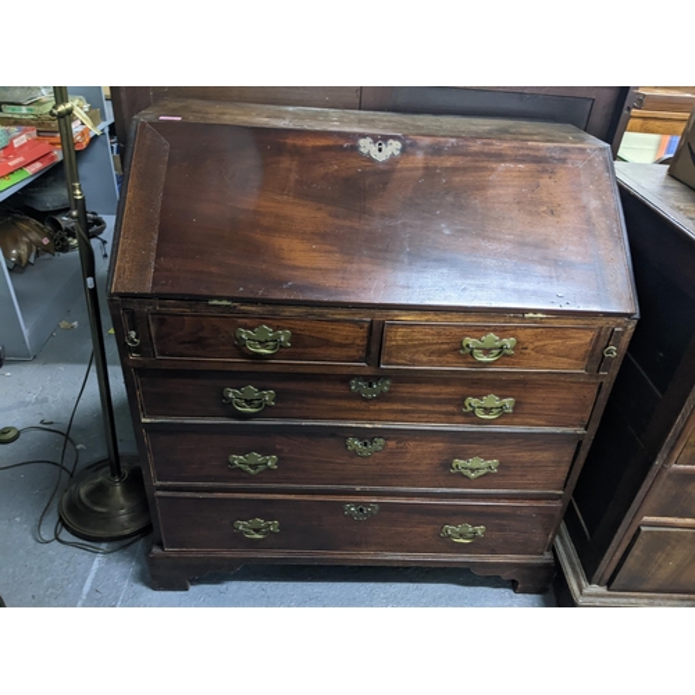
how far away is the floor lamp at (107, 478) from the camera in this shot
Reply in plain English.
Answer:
Somewhere near 1.95m.
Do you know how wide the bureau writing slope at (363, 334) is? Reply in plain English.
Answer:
Around 0.94m, I'd say.
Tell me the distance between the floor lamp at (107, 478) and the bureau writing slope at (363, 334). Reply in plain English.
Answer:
About 0.86m.
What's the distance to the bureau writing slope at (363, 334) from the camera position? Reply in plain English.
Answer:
Approximately 1.43m.
